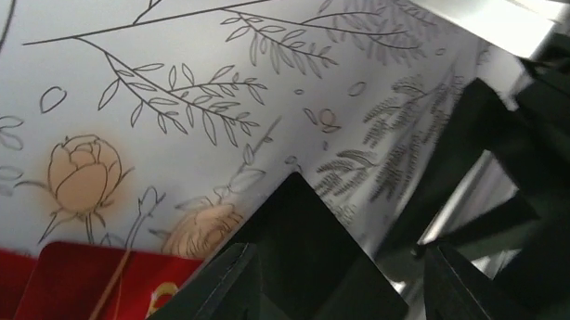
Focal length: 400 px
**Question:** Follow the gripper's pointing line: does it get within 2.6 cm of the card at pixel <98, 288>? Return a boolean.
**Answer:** False

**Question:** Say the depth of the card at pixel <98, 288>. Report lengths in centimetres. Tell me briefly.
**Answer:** Depth: 10.2 cm.

